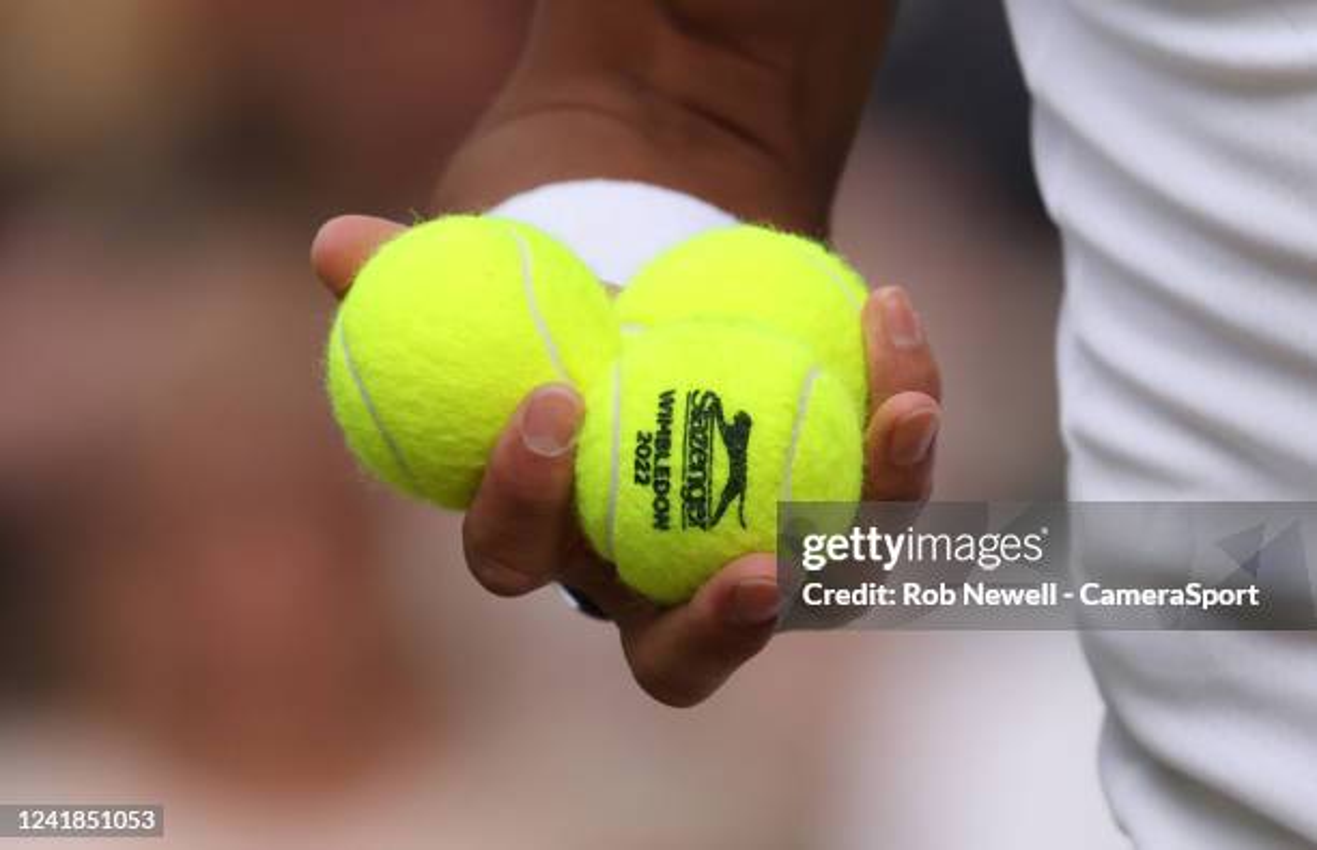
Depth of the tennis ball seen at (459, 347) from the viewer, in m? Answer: 0.663 m.
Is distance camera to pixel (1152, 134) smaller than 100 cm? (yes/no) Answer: Yes
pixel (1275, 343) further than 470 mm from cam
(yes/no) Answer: Yes
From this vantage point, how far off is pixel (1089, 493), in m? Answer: 0.678 m, roughly.
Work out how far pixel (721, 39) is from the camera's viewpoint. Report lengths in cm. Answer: Estimated at 78.7 cm.
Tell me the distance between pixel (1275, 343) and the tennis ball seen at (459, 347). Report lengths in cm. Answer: Just about 18.2 cm.
